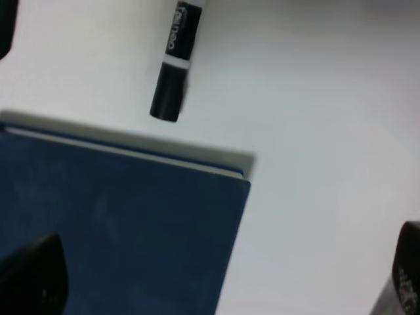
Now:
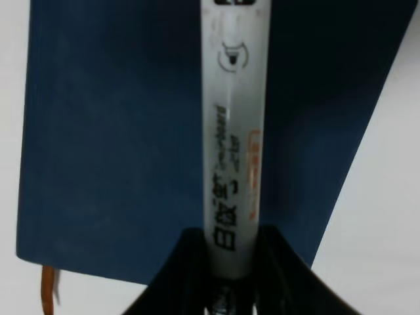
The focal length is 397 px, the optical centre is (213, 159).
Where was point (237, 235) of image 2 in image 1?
moved
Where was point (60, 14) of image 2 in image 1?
out of view
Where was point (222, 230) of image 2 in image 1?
moved
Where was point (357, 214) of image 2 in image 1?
out of view
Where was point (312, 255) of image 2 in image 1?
out of view
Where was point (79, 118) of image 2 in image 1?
out of view
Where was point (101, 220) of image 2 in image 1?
out of view
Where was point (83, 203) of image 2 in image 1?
out of view
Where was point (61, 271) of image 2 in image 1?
out of view
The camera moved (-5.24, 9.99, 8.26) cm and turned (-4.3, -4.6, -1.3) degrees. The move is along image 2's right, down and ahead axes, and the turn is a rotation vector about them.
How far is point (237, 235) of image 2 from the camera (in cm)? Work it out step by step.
Same point in image 1: it moved, so can't triangulate
Depth by eye ≈ 10.1 cm
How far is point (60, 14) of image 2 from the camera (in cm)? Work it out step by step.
Same point in image 1: out of view, so can't triangulate
Depth by eye ≈ 17.1 cm
